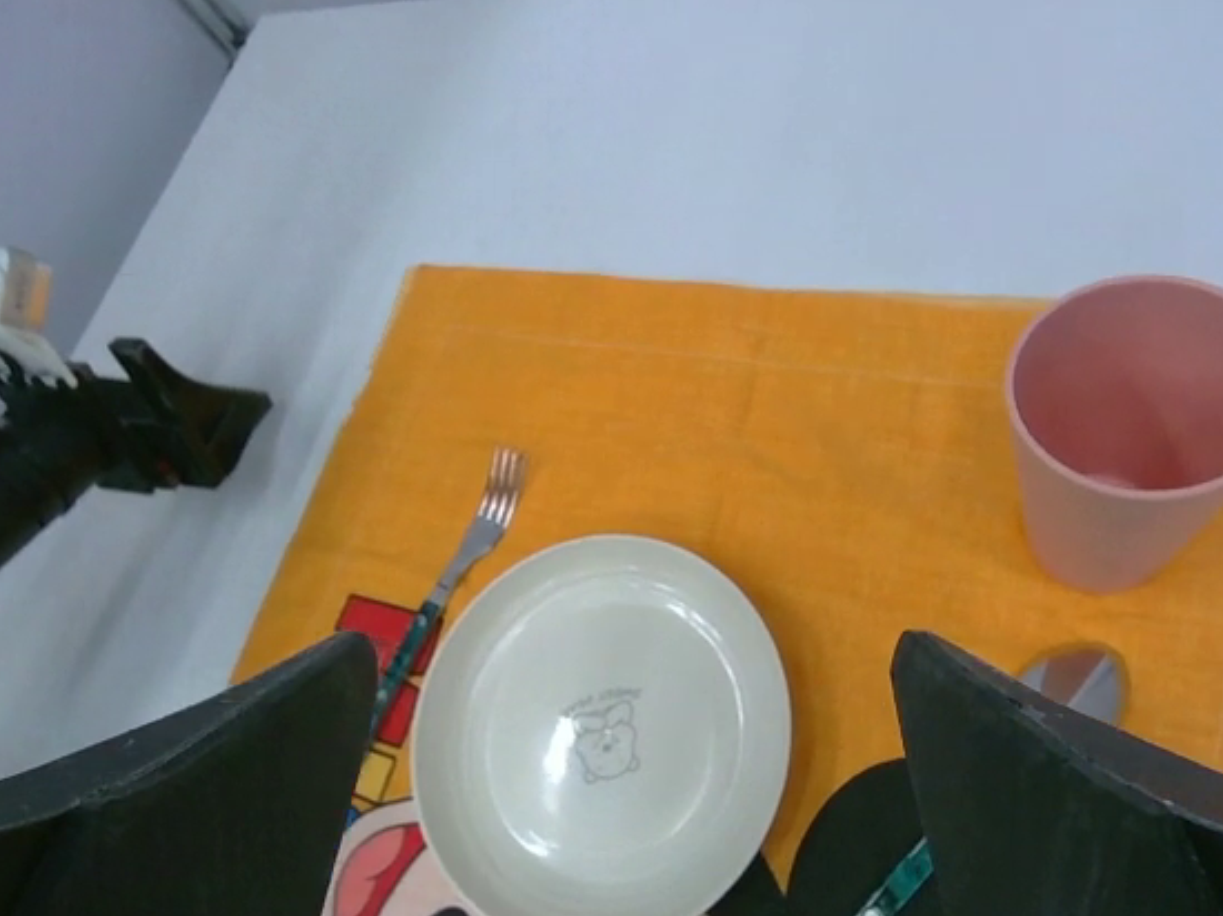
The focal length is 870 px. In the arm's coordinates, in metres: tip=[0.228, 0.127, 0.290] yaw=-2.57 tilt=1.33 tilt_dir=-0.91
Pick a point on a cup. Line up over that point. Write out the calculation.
Cup: at (1150, 385)
Going straight down, the gripper lands at: (846, 828)
Gap right in the picture ≈ 0.144 m
Gap up in the picture ≈ 0.154 m
Picture right, in the arm's axes = (cos(yaw), sin(yaw)) = (cos(-2.57), sin(-2.57)) = (-0.841, -0.541)
Picture up, in the arm's axes = (-sin(yaw), cos(yaw)) = (0.541, -0.841)
Move = gap right × picture right + gap up × picture up = 0.144 × (-0.841, -0.541) + 0.154 × (0.541, -0.841) = (-0.038, -0.207) m
Target = tip + move = (0.228, 0.127) + (-0.038, -0.207) = (0.190, -0.080) m
Length of the move = √((-0.038)² + (-0.207)²) = 0.210 m
Already lined up (within 0.02 m)? 0.210 ≥ 0.02, so no
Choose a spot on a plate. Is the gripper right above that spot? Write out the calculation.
Plate: at (601, 741)
Going straight down, the gripper lands at: (846, 828)
Gap right in the picture ≈ -0.117 m
Gap up in the picture ≈ 0.047 m
Picture right, in the arm's axes = (cos(yaw), sin(yaw)) = (cos(-2.57), sin(-2.57)) = (-0.841, -0.541)
Picture up, in the arm's axes = (-sin(yaw), cos(yaw)) = (0.541, -0.841)
Move = gap right × picture right + gap up × picture up = -0.117 × (-0.841, -0.541) + 0.047 × (0.541, -0.841) = (0.124, 0.024) m
Target = tip + move = (0.228, 0.127) + (0.124, 0.024) = (0.352, 0.151) m
Length of the move = √(0.124² + 0.024²) = 0.126 m
Lined up (within 0.02 m)? 0.126 ≥ 0.02, so no
